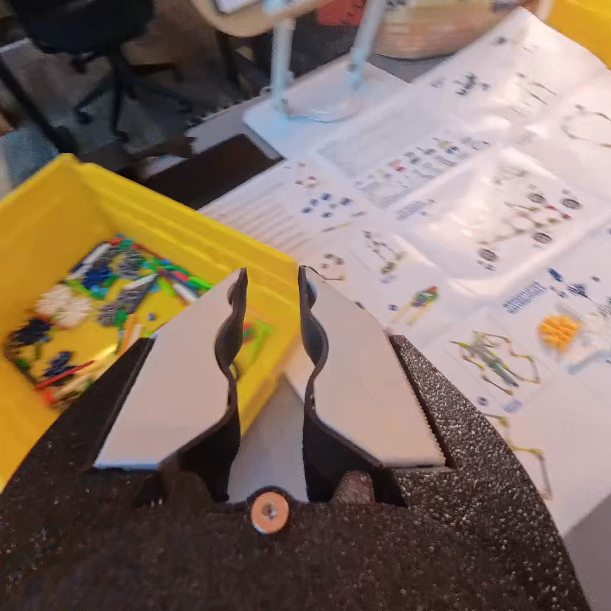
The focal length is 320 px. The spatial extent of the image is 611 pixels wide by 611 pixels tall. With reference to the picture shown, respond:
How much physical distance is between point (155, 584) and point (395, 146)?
18.73 inches

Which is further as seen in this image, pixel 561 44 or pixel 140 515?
pixel 561 44

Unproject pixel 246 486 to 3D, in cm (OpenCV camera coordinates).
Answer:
(-4.8, 14.2, 25.0)

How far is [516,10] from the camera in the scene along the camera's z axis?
1.582 ft

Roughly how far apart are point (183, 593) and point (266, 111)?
559 millimetres

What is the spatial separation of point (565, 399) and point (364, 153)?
1.098ft

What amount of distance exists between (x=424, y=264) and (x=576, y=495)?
21.0 cm

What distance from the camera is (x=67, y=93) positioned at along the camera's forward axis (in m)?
1.941

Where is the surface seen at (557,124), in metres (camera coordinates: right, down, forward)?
(0.301, -0.219, 0.423)

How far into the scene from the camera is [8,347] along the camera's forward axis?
313 mm

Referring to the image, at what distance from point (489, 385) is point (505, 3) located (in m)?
0.531

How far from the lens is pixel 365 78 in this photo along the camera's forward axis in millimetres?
509

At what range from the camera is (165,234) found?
1.033 feet

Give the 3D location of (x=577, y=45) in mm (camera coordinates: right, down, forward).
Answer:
(352, -340, 460)

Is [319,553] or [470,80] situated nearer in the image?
[319,553]

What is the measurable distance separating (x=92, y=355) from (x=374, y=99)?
497 millimetres

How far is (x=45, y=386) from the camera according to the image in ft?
0.949

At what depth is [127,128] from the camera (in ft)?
5.586

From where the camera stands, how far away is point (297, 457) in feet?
0.849

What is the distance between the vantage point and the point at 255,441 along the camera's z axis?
0.871ft

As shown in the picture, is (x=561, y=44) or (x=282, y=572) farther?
(x=561, y=44)
